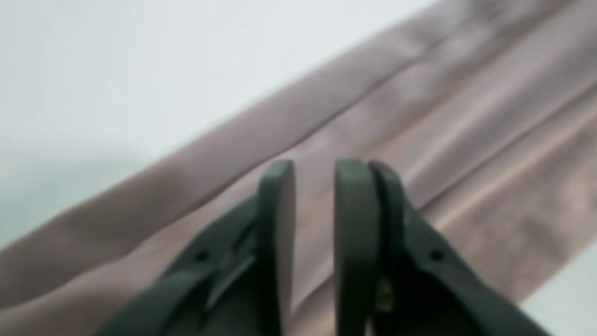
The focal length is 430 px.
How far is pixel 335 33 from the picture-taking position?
0.21 meters

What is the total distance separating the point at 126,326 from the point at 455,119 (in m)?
0.18

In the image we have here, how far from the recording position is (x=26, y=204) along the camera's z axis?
0.19m

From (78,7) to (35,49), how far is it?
0.084 feet

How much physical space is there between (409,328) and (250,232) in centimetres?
3.9

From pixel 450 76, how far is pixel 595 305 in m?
0.15

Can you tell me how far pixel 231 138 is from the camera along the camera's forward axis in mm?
199

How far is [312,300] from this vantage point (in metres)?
0.20

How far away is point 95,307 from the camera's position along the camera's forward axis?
0.18m

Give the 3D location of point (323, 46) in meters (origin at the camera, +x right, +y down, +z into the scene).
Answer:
(0.012, -0.057, 0.211)

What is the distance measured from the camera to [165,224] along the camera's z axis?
192 millimetres

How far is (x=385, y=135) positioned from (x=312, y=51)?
0.05 metres

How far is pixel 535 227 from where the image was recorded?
0.21 m

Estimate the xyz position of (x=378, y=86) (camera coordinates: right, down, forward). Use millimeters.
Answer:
(39, -39, 210)

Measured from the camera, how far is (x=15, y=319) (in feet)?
0.59

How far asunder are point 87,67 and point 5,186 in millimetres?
61

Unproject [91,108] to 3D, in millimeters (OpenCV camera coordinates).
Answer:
(-88, -25, 193)

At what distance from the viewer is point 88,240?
187 millimetres
